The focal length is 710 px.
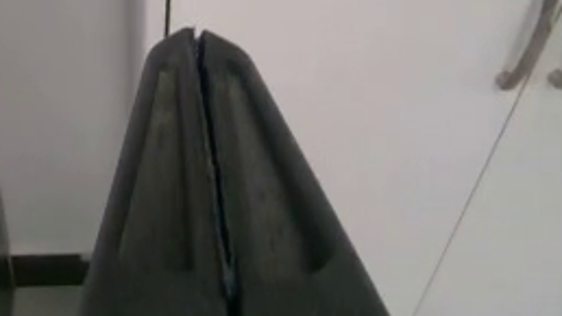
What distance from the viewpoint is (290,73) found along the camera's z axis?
1.708ft

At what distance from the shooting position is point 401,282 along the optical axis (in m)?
0.74

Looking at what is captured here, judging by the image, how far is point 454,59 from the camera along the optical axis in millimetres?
546

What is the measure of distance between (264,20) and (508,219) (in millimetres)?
339

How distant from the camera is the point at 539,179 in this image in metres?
0.67

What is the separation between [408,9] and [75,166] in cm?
59.1

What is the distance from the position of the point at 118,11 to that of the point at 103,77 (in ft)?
0.32

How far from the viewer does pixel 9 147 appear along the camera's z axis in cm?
90.8

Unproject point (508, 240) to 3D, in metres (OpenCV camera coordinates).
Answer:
(0.207, 0.075, 0.735)

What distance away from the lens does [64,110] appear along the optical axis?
87.8 centimetres

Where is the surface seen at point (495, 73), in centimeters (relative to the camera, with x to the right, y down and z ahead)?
(15.4, -6.4, 56.4)

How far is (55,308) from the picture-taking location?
1.09m

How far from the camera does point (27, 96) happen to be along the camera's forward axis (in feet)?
2.80

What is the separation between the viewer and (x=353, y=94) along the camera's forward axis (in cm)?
55.0

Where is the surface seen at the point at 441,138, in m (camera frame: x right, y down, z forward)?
(0.122, -0.017, 0.603)
